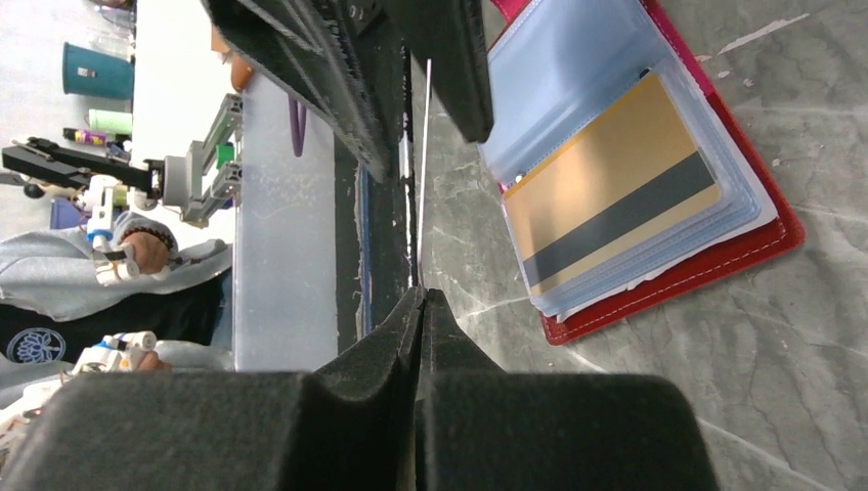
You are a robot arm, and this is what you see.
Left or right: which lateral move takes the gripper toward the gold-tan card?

right

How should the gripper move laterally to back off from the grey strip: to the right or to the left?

left

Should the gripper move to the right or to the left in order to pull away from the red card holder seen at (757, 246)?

left

